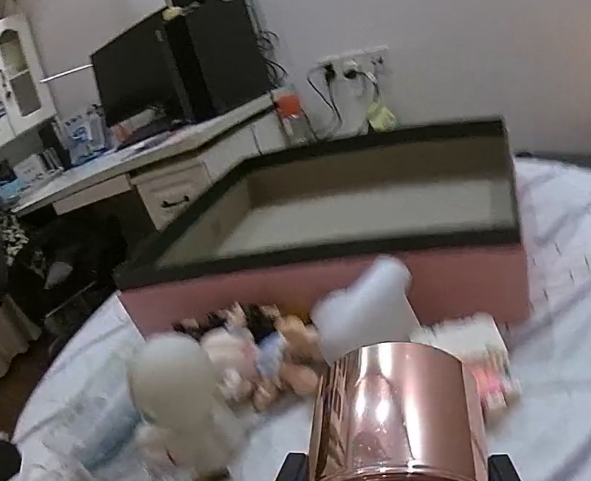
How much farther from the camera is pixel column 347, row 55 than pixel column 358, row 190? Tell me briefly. About 0.98 meters.
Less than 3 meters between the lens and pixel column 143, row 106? Yes.
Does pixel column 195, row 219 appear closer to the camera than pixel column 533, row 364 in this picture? No.
